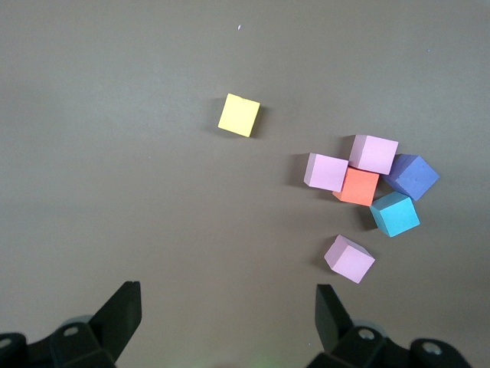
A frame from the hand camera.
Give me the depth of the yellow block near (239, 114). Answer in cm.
53.0 cm
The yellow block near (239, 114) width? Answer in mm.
59 mm
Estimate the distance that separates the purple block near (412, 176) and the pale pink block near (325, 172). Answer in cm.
16.1 cm
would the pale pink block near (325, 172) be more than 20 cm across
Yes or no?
No
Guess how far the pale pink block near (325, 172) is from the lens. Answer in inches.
21.2 in
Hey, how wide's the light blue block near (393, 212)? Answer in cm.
7.5 cm
